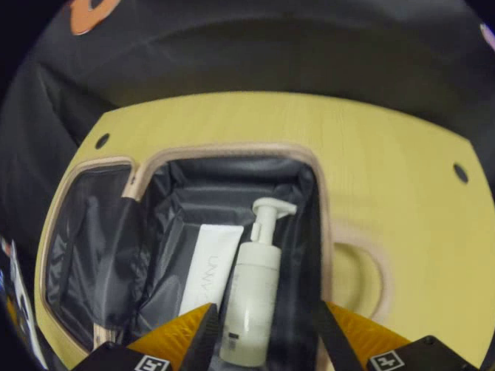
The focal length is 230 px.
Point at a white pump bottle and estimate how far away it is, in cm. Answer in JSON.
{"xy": [253, 290], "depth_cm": 19.6}
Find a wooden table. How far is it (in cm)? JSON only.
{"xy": [405, 215], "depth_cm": 30.7}
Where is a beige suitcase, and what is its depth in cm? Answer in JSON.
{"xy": [232, 154], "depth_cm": 27.0}
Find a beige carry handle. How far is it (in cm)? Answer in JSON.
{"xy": [357, 282], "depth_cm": 26.3}
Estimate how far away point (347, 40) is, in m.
0.316
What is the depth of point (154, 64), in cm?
30.6
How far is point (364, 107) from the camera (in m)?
0.454
